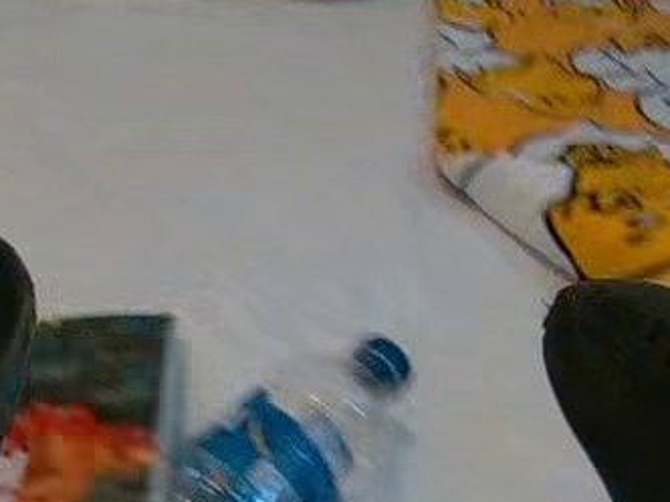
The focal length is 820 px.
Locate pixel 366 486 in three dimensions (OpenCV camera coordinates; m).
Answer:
(0.013, 0.105, 0.375)

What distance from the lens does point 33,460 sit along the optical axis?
301 millimetres

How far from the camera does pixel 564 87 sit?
815 millimetres

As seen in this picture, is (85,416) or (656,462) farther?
(85,416)

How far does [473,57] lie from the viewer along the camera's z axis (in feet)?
2.88

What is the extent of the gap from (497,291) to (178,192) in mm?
236

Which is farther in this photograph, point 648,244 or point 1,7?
point 1,7

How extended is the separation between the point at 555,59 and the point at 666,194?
31.6cm

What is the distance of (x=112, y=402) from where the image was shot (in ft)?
1.11

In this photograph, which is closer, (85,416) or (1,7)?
(85,416)

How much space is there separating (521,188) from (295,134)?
215 mm

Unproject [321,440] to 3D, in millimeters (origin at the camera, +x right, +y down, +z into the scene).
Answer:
(-6, 75, 328)

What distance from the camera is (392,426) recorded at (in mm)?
409

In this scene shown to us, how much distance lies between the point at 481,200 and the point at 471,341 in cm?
15.3

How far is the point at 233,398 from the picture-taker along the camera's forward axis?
409 millimetres

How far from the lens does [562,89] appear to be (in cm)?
80.9

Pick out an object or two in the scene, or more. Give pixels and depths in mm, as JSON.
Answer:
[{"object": "book", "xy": [73, 446], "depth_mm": 308}, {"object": "bottle", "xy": [255, 494], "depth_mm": 304}]

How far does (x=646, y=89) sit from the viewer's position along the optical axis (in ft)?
2.72
